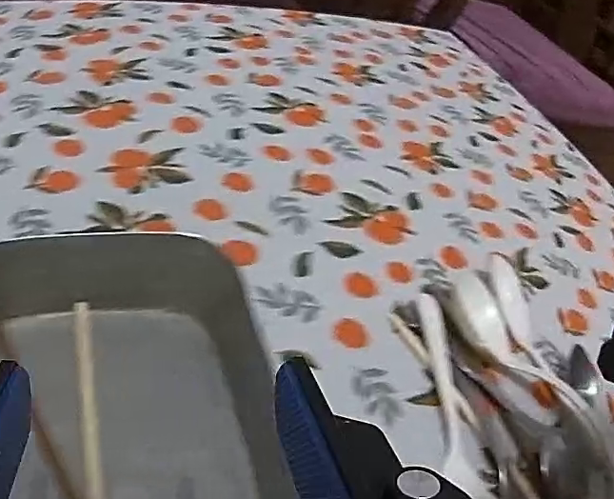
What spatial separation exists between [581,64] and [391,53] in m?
0.979

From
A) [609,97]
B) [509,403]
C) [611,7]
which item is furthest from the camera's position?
[611,7]

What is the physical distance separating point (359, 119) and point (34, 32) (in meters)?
0.317

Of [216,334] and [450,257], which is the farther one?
[450,257]

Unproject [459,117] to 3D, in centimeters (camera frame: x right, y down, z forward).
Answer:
(16.3, -13.2, 58.7)

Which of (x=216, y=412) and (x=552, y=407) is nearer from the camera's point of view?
(x=216, y=412)

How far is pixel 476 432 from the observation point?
1.004 ft

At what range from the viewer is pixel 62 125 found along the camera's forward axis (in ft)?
1.289

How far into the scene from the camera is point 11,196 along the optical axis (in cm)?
32.7

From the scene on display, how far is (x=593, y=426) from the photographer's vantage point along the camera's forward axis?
1.098 ft

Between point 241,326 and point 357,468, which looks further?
point 241,326

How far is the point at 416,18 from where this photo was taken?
94.8cm

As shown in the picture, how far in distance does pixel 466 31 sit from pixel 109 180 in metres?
0.962

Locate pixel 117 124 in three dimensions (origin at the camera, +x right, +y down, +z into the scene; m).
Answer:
(-0.139, -0.094, 0.412)

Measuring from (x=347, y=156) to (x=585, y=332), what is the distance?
232 mm

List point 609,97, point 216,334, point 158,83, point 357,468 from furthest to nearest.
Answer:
point 609,97 → point 158,83 → point 216,334 → point 357,468

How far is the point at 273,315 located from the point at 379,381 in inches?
2.72

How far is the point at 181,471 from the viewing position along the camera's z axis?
23.9 centimetres

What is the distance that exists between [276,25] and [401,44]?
16.6cm

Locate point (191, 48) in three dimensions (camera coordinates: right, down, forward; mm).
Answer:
(-106, -195, 535)

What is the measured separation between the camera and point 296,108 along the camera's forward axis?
0.499m

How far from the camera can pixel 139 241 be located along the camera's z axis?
0.261 m

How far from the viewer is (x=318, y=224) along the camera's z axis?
392mm
